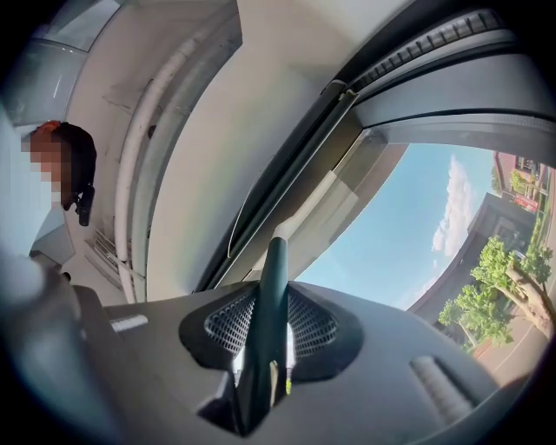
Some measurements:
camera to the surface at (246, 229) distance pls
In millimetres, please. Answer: 226 millimeters
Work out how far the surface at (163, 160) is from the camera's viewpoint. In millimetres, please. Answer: 465 millimeters
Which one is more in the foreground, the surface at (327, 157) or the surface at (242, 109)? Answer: the surface at (327, 157)
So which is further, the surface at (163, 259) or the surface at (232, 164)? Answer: the surface at (163, 259)
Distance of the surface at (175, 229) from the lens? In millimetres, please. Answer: 368 millimeters
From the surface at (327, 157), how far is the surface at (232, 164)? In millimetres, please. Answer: 225 millimeters
